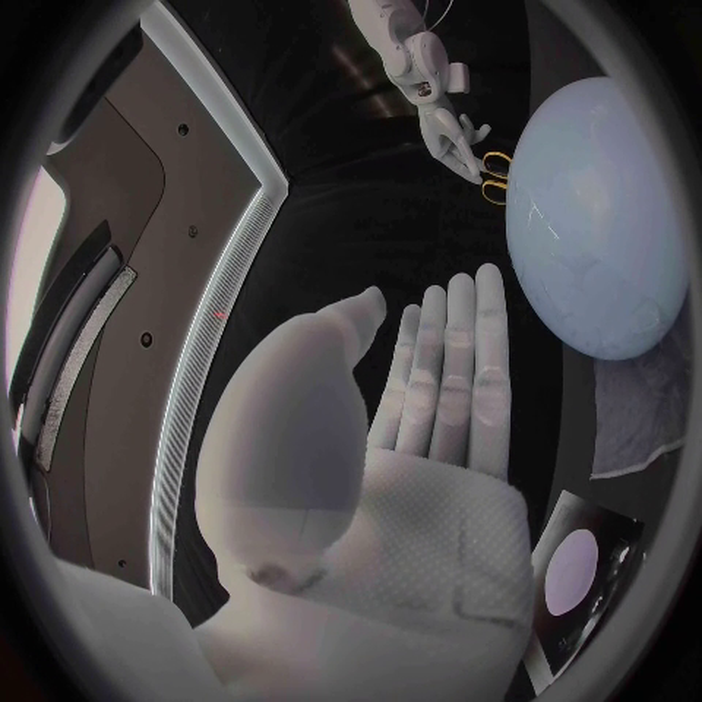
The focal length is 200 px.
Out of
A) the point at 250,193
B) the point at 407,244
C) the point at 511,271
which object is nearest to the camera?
the point at 511,271

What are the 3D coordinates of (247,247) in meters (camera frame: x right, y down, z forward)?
(-0.744, -0.589, 1.229)

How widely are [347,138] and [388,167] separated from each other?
12.14 inches

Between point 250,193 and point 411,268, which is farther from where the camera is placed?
point 250,193

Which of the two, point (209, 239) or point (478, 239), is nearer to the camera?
point (478, 239)

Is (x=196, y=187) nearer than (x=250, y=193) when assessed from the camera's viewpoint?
Yes

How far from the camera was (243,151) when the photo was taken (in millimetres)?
960

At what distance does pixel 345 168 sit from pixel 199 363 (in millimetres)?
1428

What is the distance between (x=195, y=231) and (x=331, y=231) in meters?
0.845

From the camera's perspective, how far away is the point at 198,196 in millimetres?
852

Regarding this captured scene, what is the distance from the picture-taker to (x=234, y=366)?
1038 millimetres

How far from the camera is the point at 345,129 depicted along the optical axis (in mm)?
936

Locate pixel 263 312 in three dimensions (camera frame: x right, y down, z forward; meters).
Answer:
(-0.506, -0.179, 1.062)

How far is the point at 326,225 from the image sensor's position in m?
1.060

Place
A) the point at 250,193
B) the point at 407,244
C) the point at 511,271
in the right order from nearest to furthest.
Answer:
the point at 511,271, the point at 407,244, the point at 250,193

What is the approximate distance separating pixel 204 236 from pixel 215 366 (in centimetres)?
67.7

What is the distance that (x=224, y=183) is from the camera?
0.959m

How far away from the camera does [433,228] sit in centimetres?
77.3

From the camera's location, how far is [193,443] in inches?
41.11

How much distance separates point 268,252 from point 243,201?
359 millimetres

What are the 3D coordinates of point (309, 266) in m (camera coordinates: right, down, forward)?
(-0.231, -0.362, 1.013)

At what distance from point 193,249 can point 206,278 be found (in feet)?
0.570

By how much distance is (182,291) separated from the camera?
0.915 m
